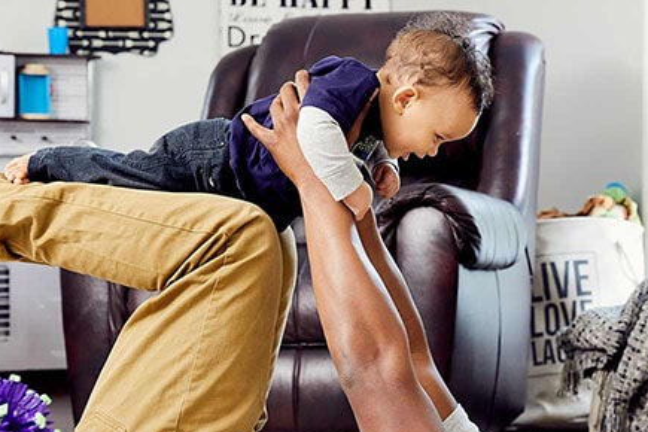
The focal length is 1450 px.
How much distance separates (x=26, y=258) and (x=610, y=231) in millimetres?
2384

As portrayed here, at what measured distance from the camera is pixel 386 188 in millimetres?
2411

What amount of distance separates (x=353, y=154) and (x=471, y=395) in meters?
1.26

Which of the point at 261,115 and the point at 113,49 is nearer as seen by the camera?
the point at 261,115

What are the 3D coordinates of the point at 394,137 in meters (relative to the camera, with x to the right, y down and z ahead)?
(0.11, -0.12, 2.25)

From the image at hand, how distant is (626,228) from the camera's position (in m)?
4.26

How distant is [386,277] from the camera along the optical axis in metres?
2.43

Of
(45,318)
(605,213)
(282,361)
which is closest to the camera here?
(282,361)

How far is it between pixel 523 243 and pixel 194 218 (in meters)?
1.72

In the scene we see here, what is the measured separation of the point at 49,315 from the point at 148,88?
3.20ft

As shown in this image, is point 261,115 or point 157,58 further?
point 157,58

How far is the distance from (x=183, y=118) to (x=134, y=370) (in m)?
3.56

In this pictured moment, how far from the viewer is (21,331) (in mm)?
5125

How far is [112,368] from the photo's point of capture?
2.12 metres

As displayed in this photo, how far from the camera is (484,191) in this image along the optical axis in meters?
3.81

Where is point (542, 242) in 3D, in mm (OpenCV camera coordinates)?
(624, 75, 4155)

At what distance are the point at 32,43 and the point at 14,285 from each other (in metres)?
0.96

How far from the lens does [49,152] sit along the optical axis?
7.52 ft

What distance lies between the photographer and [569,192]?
497cm

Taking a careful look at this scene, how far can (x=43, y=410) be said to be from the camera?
10.7 ft

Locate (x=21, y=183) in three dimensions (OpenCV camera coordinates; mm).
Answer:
(-454, -48, 2183)

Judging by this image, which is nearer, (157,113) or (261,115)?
(261,115)

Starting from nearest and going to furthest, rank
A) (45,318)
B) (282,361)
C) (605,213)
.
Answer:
1. (282,361)
2. (605,213)
3. (45,318)
